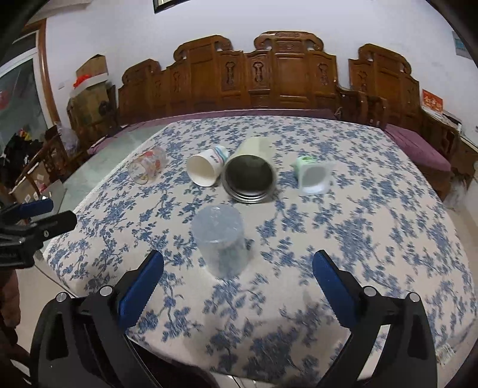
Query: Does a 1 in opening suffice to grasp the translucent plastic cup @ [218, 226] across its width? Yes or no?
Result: no
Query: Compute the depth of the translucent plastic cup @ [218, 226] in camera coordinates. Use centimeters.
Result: About 18.7 cm from the camera.
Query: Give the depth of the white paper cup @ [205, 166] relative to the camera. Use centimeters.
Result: It's about 35.2 cm away.
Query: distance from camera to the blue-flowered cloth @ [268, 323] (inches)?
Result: It's about 6.7 in away.
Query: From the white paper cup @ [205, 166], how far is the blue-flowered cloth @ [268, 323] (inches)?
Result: Close to 11.5 in.
